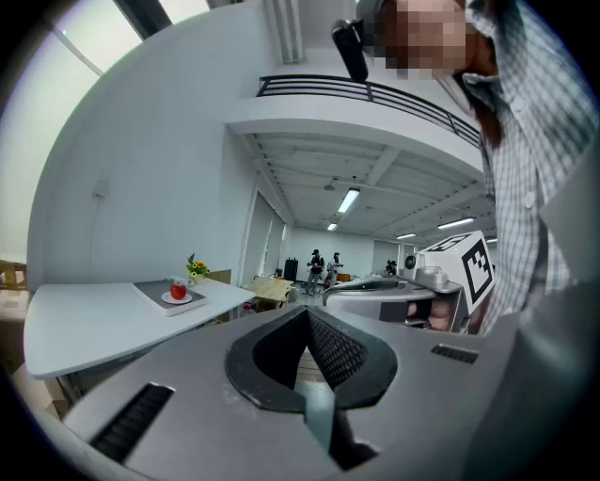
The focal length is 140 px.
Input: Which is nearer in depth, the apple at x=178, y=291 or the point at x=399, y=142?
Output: the apple at x=178, y=291
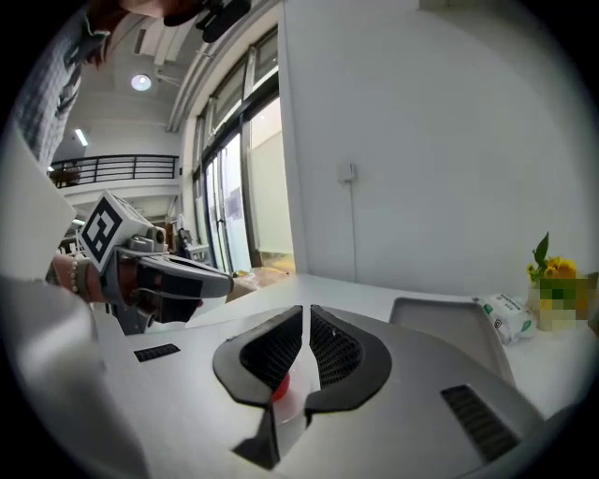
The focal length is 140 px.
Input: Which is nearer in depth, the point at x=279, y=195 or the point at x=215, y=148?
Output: the point at x=279, y=195
